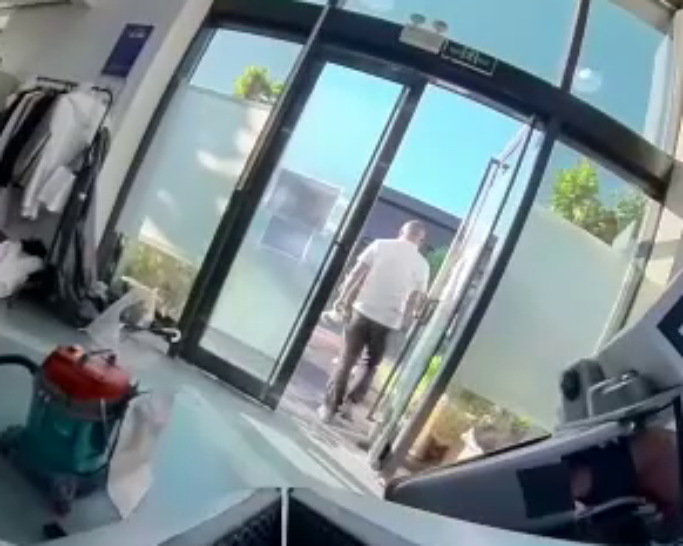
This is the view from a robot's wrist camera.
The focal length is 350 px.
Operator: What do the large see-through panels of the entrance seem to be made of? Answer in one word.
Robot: Glass
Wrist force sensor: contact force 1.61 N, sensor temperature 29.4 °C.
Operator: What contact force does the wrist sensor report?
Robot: 1.61 N
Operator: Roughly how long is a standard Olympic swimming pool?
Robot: An Olympic swimming pool is 50 metres long.
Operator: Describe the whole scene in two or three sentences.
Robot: The view is tilted and shows an indoor space with a tall entrance looking out onto a sunny day. A person in a light top and dark trousers is at the doorway, facing away. Clothes hang on a rack to the left, with a red and green machine on the floor nearby.
Operator: the spot at pixel (x=95, y=139) vs the spot at pixel (x=329, y=343), which is further away
Robot: the spot at pixel (x=329, y=343)
Operator: I'm wondering how far the spot at pixel (x=95, y=139) is from the spot at pixel (x=329, y=343). Answer in meters.
Robot: 2.14 m
Operator: Determine whether the vacuum seen at (x=76, y=415) is positioned farther from the camera than the spot at pixel (x=599, y=345). (yes/no)
Robot: no
Operator: Distance of the vacuum seen at (x=76, y=415) relative to the spot at pixel (x=106, y=263) (meters)?
Robot: 2.05 m
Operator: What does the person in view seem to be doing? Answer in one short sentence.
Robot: The person seems to be walking out through the open doorway.
